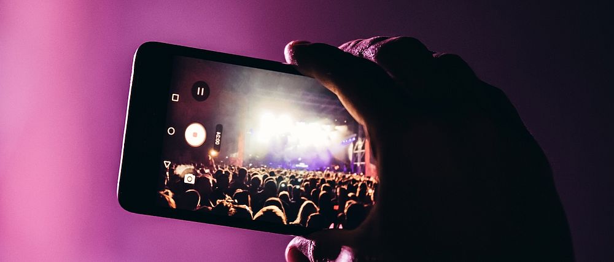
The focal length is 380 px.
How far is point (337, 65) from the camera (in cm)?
13.8
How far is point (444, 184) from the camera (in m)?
0.128
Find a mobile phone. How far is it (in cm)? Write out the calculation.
Position in the image: (231, 141)
Edge pixels: (126, 117), (360, 170)
Size in the image = √((360 − 126)² + (170 − 117)²) = 240 px
True size ≈ 10.1 cm
Depth = focal length × true size ÷ size in the image = 380 × 10.1 ÷ 240 = 16.0 cm
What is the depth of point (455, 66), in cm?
15.2
